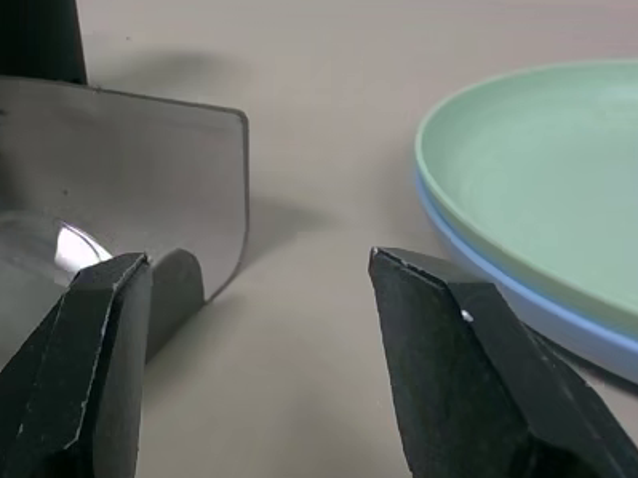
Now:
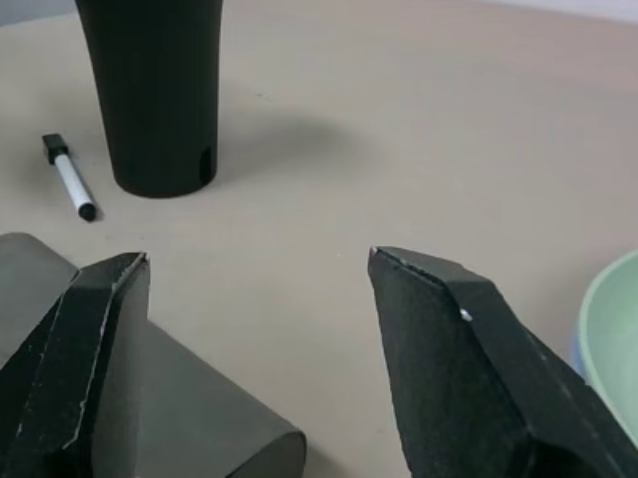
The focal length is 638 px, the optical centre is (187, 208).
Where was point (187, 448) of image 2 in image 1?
hidden
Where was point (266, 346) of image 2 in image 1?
[151, 230]
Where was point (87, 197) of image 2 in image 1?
out of view
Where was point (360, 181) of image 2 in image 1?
[229, 92]
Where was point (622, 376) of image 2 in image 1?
[463, 192]
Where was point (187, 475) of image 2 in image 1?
hidden
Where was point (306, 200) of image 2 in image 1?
hidden
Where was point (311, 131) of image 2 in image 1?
[179, 60]
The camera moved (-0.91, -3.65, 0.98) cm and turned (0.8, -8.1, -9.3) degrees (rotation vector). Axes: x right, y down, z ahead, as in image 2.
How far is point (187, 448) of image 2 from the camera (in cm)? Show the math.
Match in image 1: hidden, so can't triangulate
Estimated depth ≈ 15.4 cm
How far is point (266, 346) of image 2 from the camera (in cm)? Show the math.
Match in image 1: (151, 230)
Lens distortion: small
Without the rotation = (151, 230) rotated by (-0.8, 8.1, 9.3) degrees = (237, 240)
Shift in y = 240 − 346 = -106 px
Pixels from centre = 240 − 208 = 32 px
Depth = (focal length × move down − pixels from centre × move ahead) / shift = (638 × (-3.65) − 32 × 0.98) / (-106) = (-2328.7 − 31.36) / (-106) = -2360.06 / (-106) = 22.3 cm
